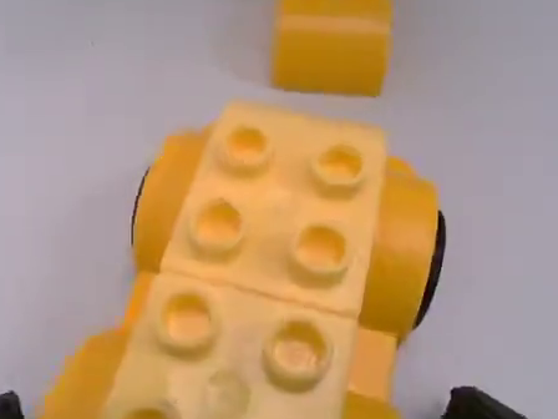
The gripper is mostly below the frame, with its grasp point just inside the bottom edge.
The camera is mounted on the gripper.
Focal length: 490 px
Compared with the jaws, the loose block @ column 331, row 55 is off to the right.
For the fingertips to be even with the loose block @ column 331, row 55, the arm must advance 3.0in.
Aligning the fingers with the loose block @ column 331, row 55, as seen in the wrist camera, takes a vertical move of 2.3in up.
